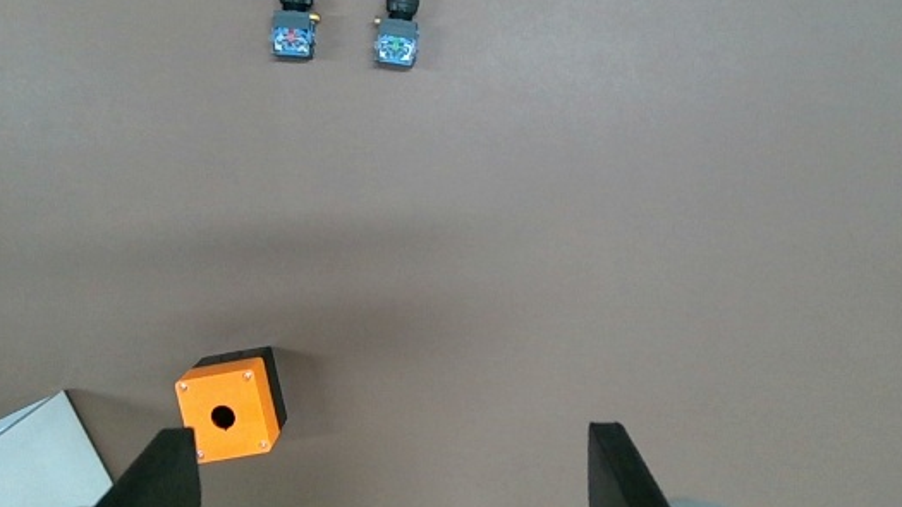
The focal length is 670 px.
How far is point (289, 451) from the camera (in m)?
0.66
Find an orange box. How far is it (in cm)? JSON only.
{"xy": [229, 397], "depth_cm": 58.1}
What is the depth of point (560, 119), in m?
0.61
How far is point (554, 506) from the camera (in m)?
0.66
